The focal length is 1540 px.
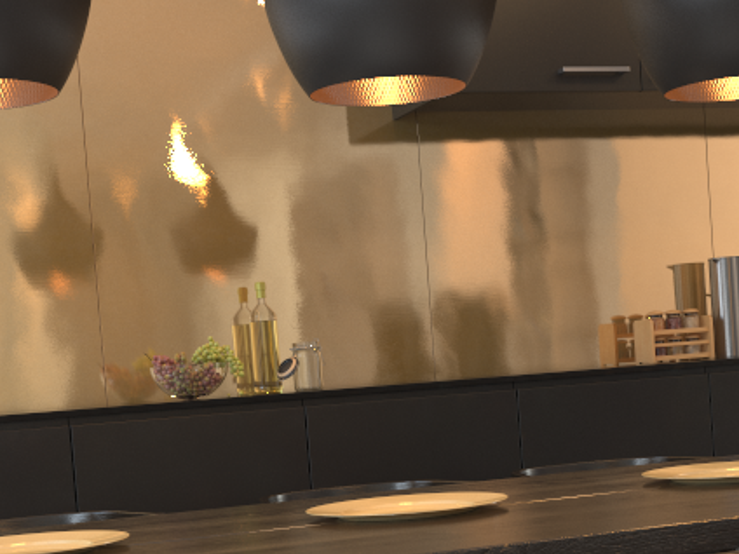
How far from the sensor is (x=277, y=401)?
4170mm

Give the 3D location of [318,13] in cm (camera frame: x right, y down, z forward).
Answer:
(-8, -42, 257)

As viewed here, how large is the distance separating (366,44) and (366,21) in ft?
0.12

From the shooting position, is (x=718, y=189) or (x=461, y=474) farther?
(x=718, y=189)

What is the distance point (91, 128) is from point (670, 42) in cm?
236

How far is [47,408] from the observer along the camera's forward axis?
465 centimetres

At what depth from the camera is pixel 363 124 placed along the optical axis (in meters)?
5.04

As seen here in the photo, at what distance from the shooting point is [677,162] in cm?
539

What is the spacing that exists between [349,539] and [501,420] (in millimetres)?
2063

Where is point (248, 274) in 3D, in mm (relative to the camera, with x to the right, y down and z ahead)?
(-379, -5, 4876)

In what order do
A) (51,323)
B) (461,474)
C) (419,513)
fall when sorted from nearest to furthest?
(419,513), (461,474), (51,323)

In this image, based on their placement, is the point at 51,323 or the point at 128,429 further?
the point at 51,323

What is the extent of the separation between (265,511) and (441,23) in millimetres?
981

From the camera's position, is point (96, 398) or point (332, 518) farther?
point (96, 398)

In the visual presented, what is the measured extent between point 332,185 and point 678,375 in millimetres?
1264

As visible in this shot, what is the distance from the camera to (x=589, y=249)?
17.3 feet

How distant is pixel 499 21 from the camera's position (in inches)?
185

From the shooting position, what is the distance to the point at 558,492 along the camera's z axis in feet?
9.38

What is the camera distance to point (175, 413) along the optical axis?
13.4ft

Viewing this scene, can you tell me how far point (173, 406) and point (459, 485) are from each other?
3.63 ft

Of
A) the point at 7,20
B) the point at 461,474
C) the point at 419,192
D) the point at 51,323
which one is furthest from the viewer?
the point at 419,192

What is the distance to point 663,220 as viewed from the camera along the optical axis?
5358 millimetres

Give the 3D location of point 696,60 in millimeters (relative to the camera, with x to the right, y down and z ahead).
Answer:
(590, -388, 2825)
